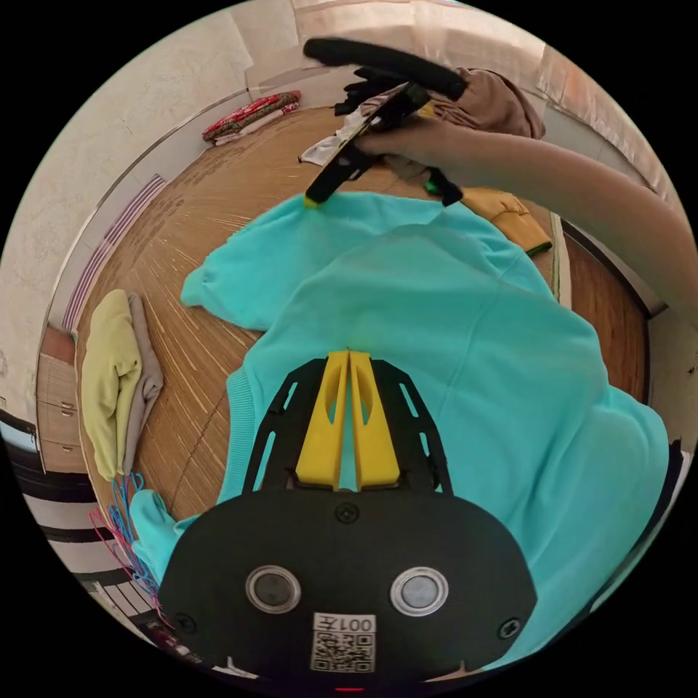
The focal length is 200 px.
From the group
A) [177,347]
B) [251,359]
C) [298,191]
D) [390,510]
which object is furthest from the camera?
[298,191]

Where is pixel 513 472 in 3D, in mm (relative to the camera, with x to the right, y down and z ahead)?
(135, 100, 123)

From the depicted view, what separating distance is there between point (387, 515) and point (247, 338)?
22.1 centimetres

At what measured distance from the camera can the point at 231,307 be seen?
0.22 metres

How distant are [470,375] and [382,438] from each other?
123mm

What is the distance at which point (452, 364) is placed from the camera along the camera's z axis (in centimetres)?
16.1

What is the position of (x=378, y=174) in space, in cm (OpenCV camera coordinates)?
(4.5, -31.7, 27.9)

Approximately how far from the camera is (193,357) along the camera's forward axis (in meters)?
0.22

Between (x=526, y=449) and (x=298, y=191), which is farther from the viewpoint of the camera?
(x=298, y=191)

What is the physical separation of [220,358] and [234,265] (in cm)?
12.1

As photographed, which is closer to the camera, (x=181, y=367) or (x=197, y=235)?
(x=181, y=367)

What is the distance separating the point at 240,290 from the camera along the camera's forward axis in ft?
0.73

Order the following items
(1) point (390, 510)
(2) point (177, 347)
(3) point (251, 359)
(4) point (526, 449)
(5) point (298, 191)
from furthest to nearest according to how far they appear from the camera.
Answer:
1. (5) point (298, 191)
2. (2) point (177, 347)
3. (3) point (251, 359)
4. (4) point (526, 449)
5. (1) point (390, 510)

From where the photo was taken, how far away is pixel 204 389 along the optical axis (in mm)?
207

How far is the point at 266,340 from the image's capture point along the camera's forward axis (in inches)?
7.40

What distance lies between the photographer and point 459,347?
162 millimetres

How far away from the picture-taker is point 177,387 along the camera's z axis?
0.712 feet

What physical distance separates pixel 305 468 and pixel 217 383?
200 millimetres

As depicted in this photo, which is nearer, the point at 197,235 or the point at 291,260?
the point at 291,260

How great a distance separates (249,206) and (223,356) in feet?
1.04

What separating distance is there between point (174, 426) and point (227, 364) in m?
0.13

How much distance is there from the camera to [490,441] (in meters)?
0.14

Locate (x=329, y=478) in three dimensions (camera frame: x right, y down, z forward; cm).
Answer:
(-0.8, 4.1, 6.0)
